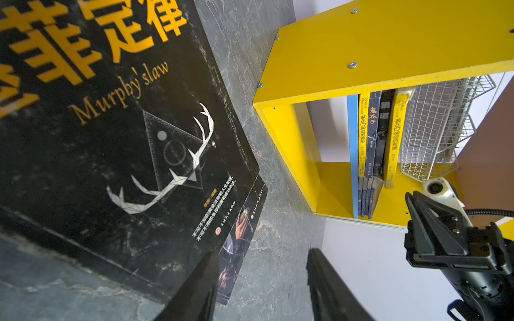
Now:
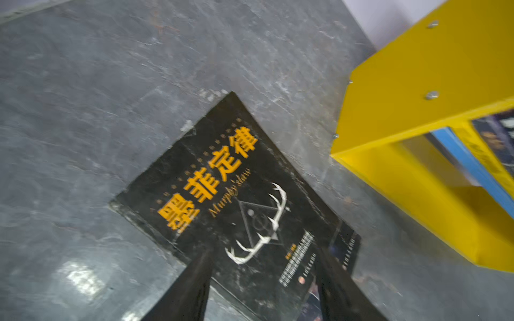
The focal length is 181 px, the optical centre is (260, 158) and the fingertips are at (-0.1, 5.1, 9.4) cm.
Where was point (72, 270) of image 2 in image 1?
out of view
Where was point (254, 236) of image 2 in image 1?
[165, 172]
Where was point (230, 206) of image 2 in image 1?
[123, 114]
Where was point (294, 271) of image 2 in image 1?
[211, 220]
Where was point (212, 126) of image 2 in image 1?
out of view
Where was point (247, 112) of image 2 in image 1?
out of view
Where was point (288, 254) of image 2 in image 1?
[207, 201]
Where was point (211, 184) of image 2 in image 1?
[79, 54]
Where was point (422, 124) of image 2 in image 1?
[344, 86]
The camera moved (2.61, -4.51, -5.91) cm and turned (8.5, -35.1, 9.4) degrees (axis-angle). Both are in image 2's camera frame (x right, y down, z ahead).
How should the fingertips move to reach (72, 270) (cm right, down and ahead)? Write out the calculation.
In image 1: out of view, so can't triangulate
Depth ≈ 15.2 cm
Right of the camera ≈ -15.8 cm
Down from the camera ≈ 8.8 cm
Offset = (right, down, depth) - fingertips = (-15.8, 8.8, 15.2) - (-0.1, 5.1, 9.4) = (-15.7, 3.7, 5.8) cm
Would the fingertips close on that exact spot? no
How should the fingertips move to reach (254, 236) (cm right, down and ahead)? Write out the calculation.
In image 1: (165, 172)
Lens distortion: small
Corrected for the turn = (165, 172) rotated by (-8.5, 35.1, -9.4) degrees = (288, 203)
Shift in x = 288 - 254 = 34 px
Pixels from centre = 288 - 260 = 28 px
Depth = (focal length * move right - pixels from centre * move ahead) / shift = (181 * 2.61 - 28 * (-5.91)) / 34 = (472.41 - (-165.48)) / 34 = 637.89 / 34 = 18.8 cm
Right of the camera ≈ -0.6 cm
Down from the camera ≈ 7.5 cm
Offset = (right, down, depth) - fingertips = (-0.6, 7.5, 18.8) - (-0.1, 5.1, 9.4) = (-0.5, 2.4, 9.4) cm
Would the fingertips close on that exact spot? no
